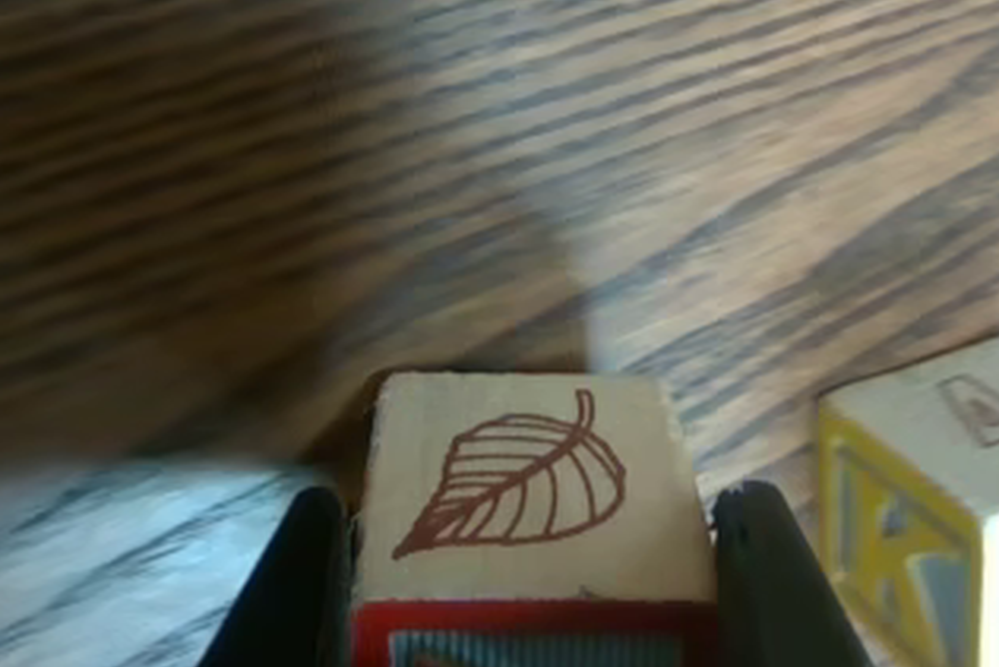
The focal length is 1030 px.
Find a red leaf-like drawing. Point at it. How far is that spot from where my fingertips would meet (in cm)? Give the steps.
Where the fingertips would meet: at (508, 545), depth ≈ 9.5 cm
Red leaf-like drawing: at (532, 482), depth ≈ 9.1 cm
Ahead = object depth - fingertip depth = 9.1 - 9.5 = -0.4 cm
Right of the fingertips ≈ 0.2 cm
Down from the fingertips ≈ -0.7 cm
Total distance = √(ahead² + right² + down²) = √((-0.4)² + 0.2² + (-0.7)²) = 0.8 cm
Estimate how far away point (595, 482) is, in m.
0.090
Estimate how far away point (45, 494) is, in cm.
10.0
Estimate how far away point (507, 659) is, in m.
0.078
